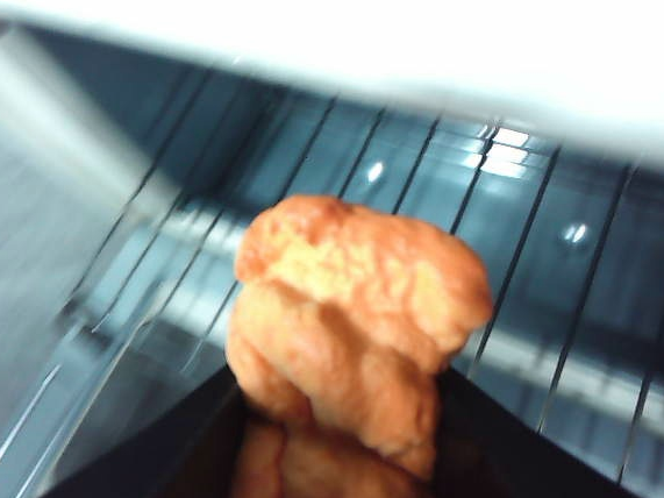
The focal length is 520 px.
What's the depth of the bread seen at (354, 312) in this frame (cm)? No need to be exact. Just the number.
9

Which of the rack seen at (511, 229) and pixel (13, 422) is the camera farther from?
pixel (13, 422)

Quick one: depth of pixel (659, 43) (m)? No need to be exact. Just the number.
0.08

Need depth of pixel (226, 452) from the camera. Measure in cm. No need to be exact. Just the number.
10

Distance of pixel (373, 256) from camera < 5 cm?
no

